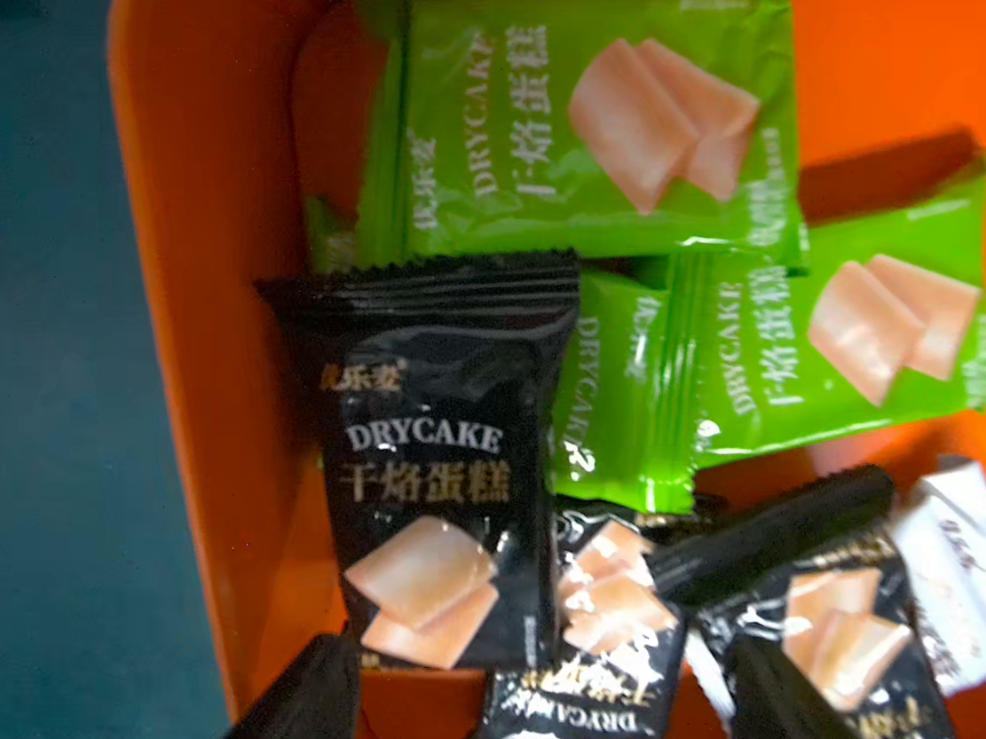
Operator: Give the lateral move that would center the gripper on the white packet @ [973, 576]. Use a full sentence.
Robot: The horizontal offset in the image from the tool tip to the white packet @ [973, 576] is 0.096 m to the right.
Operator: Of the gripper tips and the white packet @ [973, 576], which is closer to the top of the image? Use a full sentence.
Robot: The white packet @ [973, 576] is nearer the top of the image than the gripper tips.
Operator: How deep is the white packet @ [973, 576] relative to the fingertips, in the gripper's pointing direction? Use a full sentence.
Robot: The forward offset of the white packet @ [973, 576] from the gripper's fingertips along the approach axis is 0.034 m.
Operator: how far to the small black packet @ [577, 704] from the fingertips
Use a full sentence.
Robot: Measured at the fingertips, my distance to the small black packet @ [577, 704] is 0.049 m.
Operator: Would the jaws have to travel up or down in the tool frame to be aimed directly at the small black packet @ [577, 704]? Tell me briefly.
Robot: It's down.
